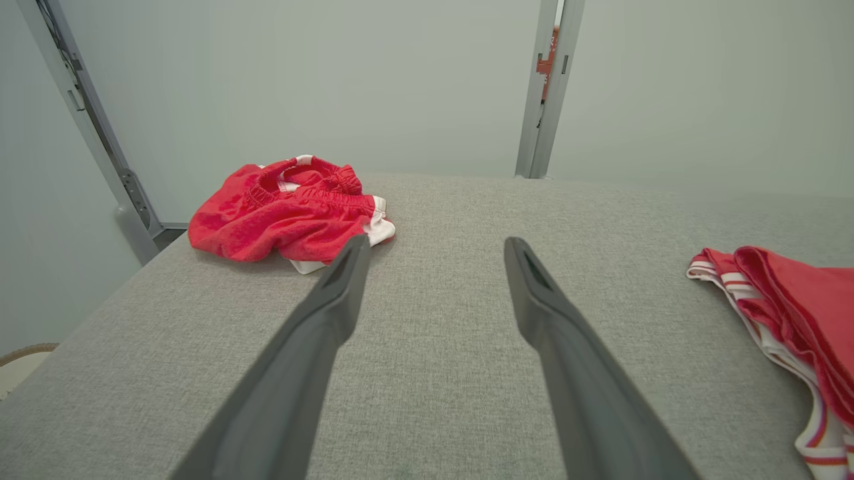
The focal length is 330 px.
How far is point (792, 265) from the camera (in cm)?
23.0
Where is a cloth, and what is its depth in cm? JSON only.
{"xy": [787, 295], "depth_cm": 19.9}
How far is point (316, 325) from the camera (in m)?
0.07
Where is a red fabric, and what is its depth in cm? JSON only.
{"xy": [256, 219], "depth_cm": 27.4}
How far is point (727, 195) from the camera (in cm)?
41.6
